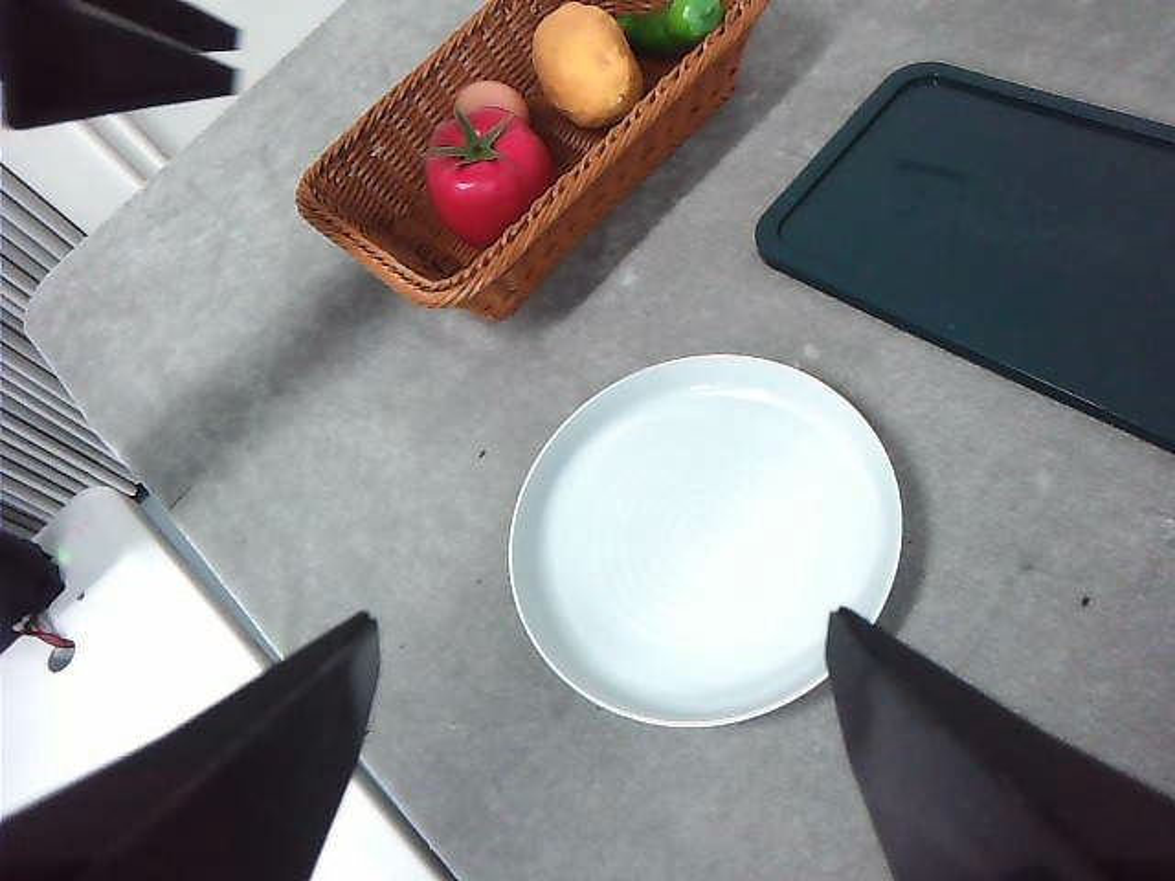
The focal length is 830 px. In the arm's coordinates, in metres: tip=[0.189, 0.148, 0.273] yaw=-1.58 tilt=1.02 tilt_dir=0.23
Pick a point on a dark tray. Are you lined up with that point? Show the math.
Dark tray: pixel (994, 215)
Going straight down, the gripper lands at: (829, 866)
Gap right in the picture ~ 0.128 m
Gap up in the picture ~ 0.293 m
Picture right, in the arm's axes = (cos(yaw), sin(yaw)) = (cos(-1.58), sin(-1.58)) = (-0.009, -1.000)
Picture up, in the arm's axes = (-sin(yaw), cos(yaw)) = (1.000, -0.009)
Move = gap right * picture right + gap up * picture up = 0.128 * (-0.009, -1.000) + 0.293 * (1.000, -0.009) = (0.292, -0.131) m
Goal = tip + move = (0.189, 0.148) + (0.292, -0.131) = (0.481, 0.017) m
Distance to move = sqrt(0.292**2 + (-0.131)**2) = 0.320 m
Lined up (within 0.02 m)? 0.320 >= 0.02, so no
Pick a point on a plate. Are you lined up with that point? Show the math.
Plate: pixel (711, 505)
Going straight down, the gripper lands at: (829, 866)
Gap right in the picture ~ -0.031 m
Gap up in the picture ~ 0.155 m
Picture right, in the arm's axes = (cos(yaw), sin(yaw)) = (cos(-1.58), sin(-1.58)) = (-0.009, -1.000)
Picture up, in the arm's axes = (-sin(yaw), cos(yaw)) = (1.000, -0.009)
Move = gap right * picture right + gap up * picture up = -0.031 * (-0.009, -1.000) + 0.155 * (1.000, -0.009) = (0.155, 0.030) m
Goal = tip + move = (0.189, 0.148) + (0.155, 0.030) = (0.344, 0.178) m
Distance to move = sqrt(0.155**2 + 0.030**2) = 0.158 m
Lined up (within 0.02 m)? 0.158 >= 0.02, so no
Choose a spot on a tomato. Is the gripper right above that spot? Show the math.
Tomato: pixel (487, 166)
Going straight down, the gripper lands at: (829, 866)
Gap right in the picture ~ -0.127 m
Gap up in the picture ~ 0.350 m
Picture right, in the arm's axes = (cos(yaw), sin(yaw)) = (cos(-1.58), sin(-1.58)) = (-0.009, -1.000)
Picture up, in the arm's axes = (-sin(yaw), cos(yaw)) = (1.000, -0.009)
Move = gap right * picture right + gap up * picture up = -0.127 * (-0.009, -1.000) + 0.350 * (1.000, -0.009) = (0.351, 0.124) m
Goal = tip + move = (0.189, 0.148) + (0.351, 0.124) = (0.540, 0.272) m
Distance to move = sqrt(0.351**2 + 0.124**2) = 0.372 m
Lined up (within 0.02 m)? 0.372 >= 0.02, so no
